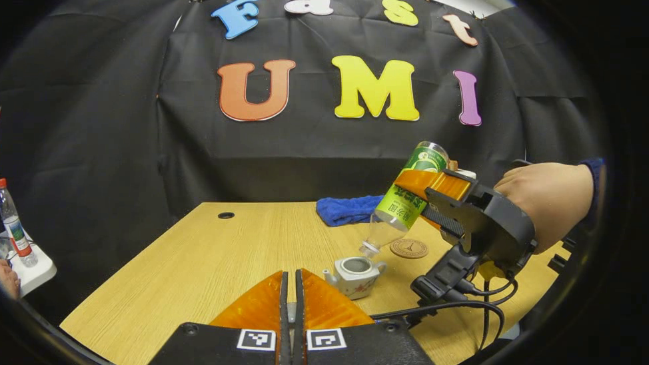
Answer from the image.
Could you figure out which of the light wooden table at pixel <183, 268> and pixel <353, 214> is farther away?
The farther one is pixel <353, 214>.
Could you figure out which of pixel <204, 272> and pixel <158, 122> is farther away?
The farther one is pixel <158, 122>.
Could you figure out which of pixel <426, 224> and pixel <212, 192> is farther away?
The farther one is pixel <212, 192>.
